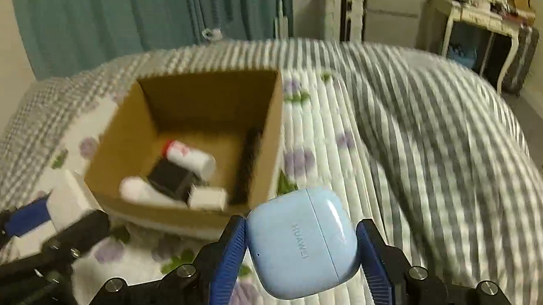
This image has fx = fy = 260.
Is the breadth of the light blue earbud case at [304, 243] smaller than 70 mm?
Yes
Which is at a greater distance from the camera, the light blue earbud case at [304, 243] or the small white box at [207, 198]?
The small white box
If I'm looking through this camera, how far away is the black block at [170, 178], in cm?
Around 29.6 cm
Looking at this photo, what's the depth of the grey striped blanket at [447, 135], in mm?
Around 277 mm
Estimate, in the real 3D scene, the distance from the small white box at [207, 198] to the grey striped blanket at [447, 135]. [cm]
Around 30.3 cm
